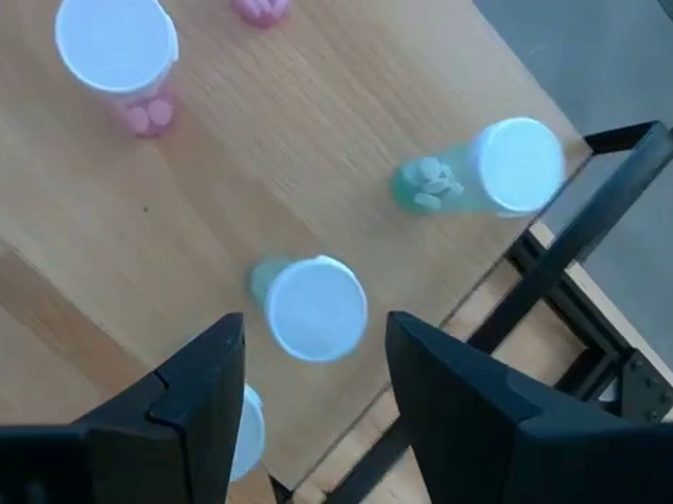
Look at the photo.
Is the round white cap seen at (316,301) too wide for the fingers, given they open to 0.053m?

No.

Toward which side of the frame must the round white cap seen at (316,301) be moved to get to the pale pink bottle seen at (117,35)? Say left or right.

Left.

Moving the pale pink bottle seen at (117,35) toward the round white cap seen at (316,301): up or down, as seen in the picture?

Down.

